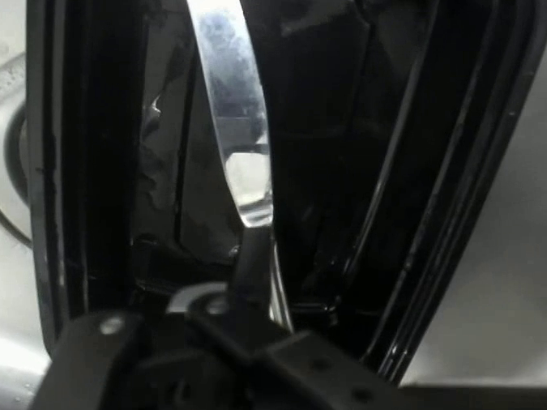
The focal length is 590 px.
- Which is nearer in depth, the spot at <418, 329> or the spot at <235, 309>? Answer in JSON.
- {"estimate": "spot at <235, 309>"}
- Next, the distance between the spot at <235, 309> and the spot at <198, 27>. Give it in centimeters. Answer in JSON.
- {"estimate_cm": 11.9}
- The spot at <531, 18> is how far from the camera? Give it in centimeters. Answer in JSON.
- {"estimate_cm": 16.5}
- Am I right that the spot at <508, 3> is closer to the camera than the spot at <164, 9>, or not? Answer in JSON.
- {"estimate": true}
